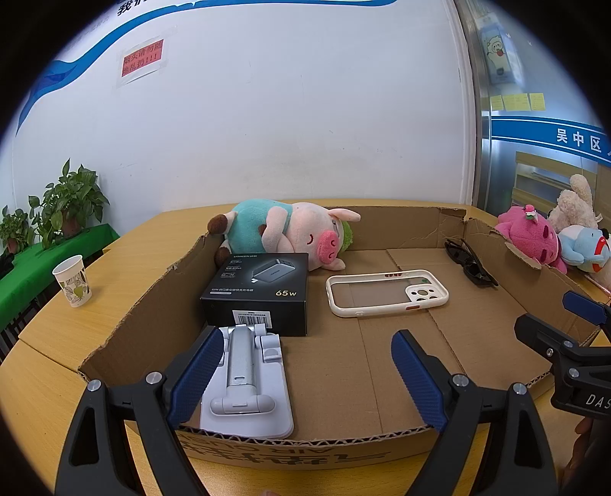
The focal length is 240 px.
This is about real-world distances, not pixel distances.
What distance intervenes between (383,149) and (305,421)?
0.894 meters

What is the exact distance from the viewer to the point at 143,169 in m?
0.755

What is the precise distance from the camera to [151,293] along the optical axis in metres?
0.152

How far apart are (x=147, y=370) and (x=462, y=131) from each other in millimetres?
1187

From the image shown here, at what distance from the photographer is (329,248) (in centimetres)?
30.0

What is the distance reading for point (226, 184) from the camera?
822 mm

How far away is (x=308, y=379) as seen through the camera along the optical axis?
17.7 cm

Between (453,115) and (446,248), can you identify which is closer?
(446,248)

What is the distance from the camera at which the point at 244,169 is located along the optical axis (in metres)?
0.802

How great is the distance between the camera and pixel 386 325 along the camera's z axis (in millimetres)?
232

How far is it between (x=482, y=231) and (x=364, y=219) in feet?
0.743

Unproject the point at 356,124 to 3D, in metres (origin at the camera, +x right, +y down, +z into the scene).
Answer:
(0.184, -0.514, 0.741)

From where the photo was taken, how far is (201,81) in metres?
0.622

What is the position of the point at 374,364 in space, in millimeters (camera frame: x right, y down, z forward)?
(59, 88, 187)

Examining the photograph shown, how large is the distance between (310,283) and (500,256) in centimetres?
31.1

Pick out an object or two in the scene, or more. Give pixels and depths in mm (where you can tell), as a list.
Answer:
- paper cup (72, 281)
- cardboard tray (382, 446): 74 mm

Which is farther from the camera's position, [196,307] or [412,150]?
[412,150]

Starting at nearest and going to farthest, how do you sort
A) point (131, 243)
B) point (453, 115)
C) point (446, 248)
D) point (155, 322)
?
point (155, 322) < point (446, 248) < point (131, 243) < point (453, 115)
